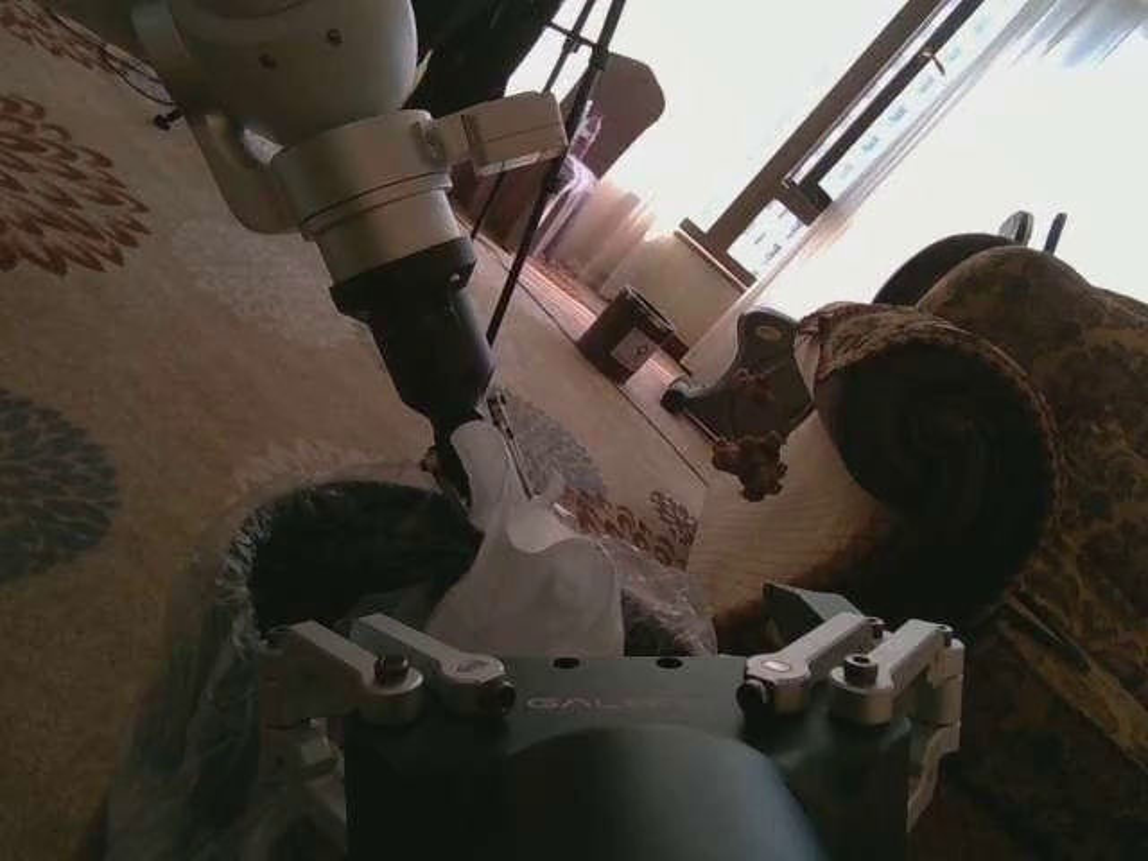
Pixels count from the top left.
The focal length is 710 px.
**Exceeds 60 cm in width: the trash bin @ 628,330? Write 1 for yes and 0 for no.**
0

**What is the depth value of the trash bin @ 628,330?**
About 231 cm from the camera.

